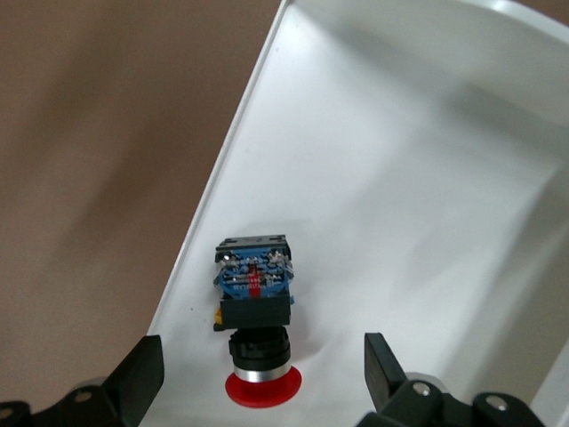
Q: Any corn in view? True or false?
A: False.
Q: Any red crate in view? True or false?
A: False.
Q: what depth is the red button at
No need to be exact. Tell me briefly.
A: It's about 16 centimeters away.
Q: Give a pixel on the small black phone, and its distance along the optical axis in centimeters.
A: I'd need a view that shows the small black phone, and this one doesn't.
